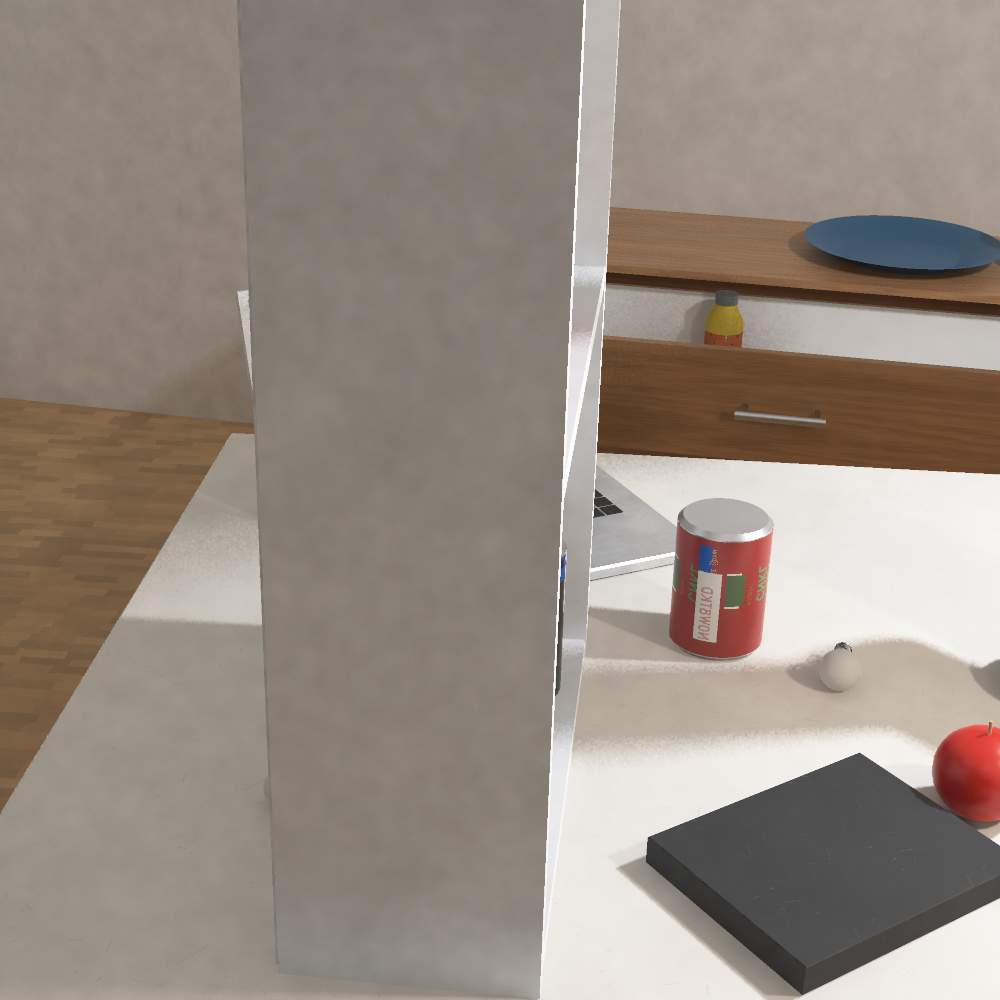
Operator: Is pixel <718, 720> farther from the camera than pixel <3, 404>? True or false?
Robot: false
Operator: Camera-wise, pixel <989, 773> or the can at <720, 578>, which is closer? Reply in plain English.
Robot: Pixel <989, 773>, it seems.
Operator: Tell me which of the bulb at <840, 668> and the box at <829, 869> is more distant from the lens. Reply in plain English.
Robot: The bulb.
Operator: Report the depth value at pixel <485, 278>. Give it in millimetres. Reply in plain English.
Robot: Around 762 millimeters.
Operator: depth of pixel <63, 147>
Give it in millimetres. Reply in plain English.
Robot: Pixel <63, 147> sits about 3471 millimeters away.
